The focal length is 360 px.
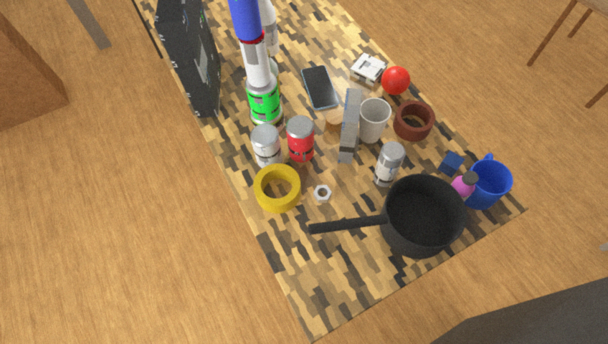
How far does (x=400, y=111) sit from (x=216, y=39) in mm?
631

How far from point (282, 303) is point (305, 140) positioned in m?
0.923

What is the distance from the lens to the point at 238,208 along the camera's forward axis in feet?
5.654

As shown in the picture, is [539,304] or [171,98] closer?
[539,304]

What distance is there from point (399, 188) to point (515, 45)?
1.874m

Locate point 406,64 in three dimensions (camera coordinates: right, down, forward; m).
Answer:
(0.604, -0.629, 2.121)

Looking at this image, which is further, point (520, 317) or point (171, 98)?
point (171, 98)

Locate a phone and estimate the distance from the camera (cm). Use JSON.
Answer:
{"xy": [320, 87], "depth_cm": 103.8}

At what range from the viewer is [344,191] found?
2.923 feet

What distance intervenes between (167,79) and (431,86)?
152.1 cm

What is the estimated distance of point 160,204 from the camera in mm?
1743

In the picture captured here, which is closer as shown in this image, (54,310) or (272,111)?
(272,111)

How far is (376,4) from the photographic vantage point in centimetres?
237.6

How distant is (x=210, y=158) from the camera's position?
6.090 feet

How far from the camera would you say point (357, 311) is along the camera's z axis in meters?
0.761

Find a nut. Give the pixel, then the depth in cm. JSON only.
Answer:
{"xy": [320, 189], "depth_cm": 88.1}

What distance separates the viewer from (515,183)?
1744 mm

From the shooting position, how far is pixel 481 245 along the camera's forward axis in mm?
1608

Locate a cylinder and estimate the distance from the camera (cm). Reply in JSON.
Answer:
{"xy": [334, 120], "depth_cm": 95.0}

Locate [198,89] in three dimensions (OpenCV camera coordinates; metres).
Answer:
(-0.263, -0.207, 0.905)
